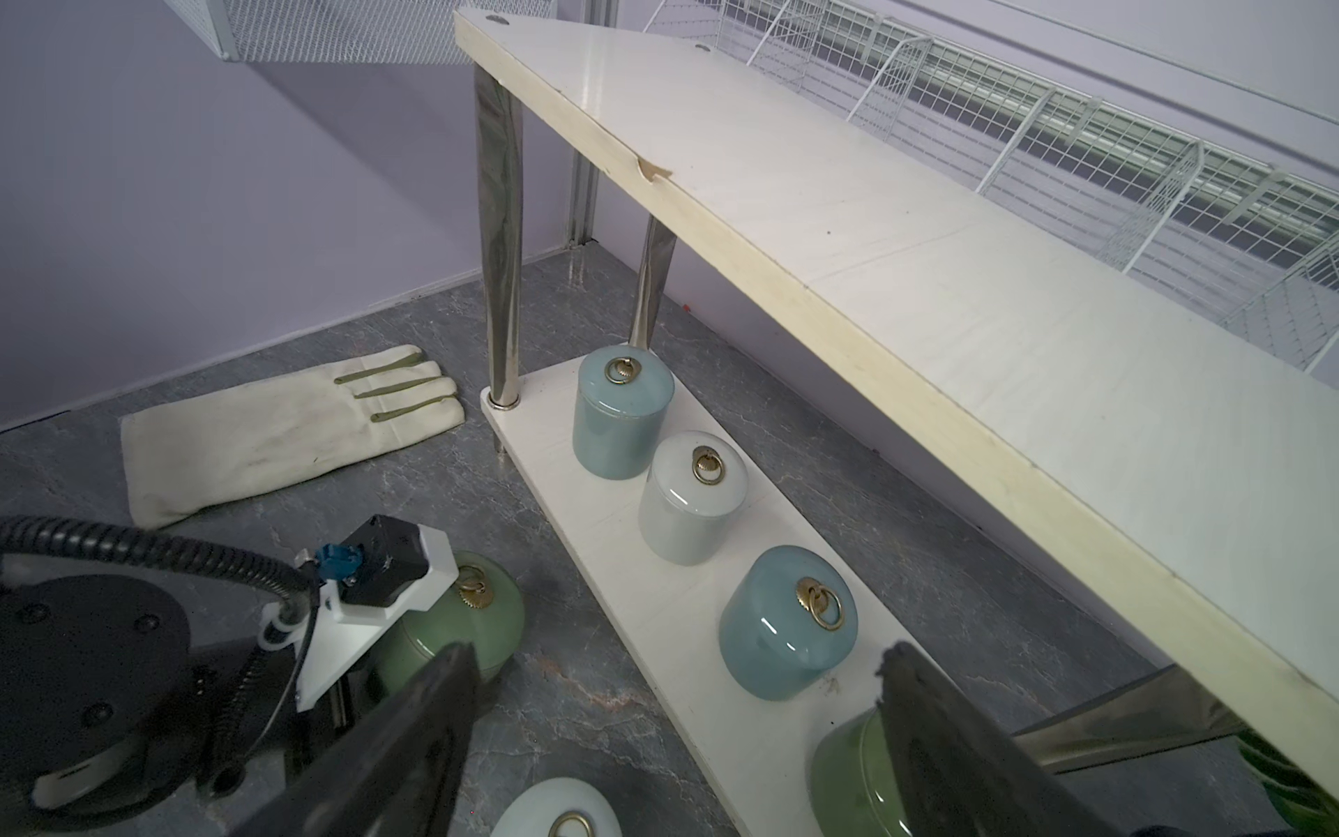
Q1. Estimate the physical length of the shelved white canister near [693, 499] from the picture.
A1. 10.1 centimeters.

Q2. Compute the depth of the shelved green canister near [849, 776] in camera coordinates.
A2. 26.4 centimeters.

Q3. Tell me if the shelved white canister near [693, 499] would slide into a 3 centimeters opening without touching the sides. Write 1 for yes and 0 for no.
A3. 0

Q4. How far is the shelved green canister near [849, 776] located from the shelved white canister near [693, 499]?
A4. 17.3 centimeters.

